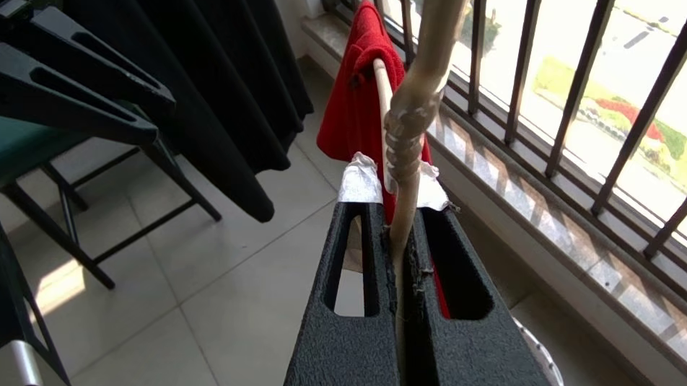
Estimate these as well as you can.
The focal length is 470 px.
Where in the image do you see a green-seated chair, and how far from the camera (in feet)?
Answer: [7, 147], 4 feet
